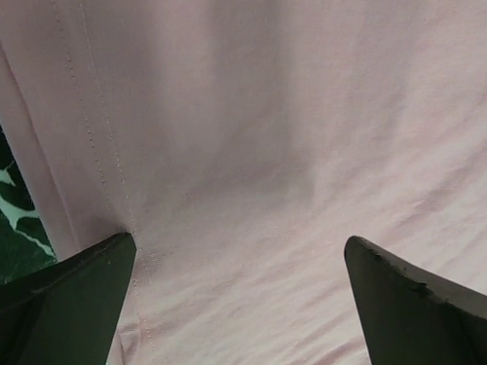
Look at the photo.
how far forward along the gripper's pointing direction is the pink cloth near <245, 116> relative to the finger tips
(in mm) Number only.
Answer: 29
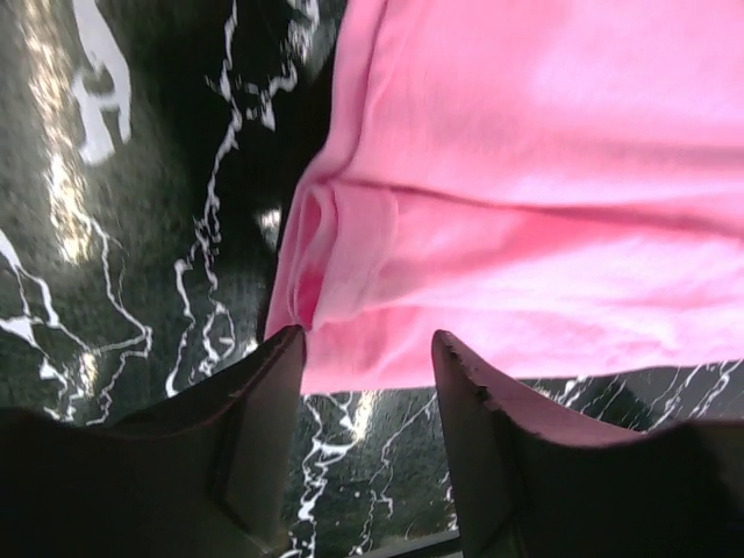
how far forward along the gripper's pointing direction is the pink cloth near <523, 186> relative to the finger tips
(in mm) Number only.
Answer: 48
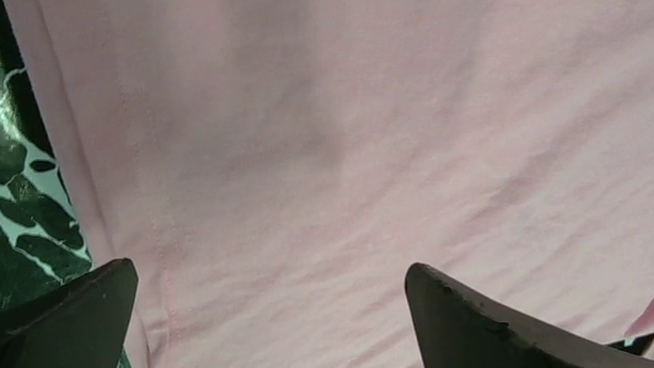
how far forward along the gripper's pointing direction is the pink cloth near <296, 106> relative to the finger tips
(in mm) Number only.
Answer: 53
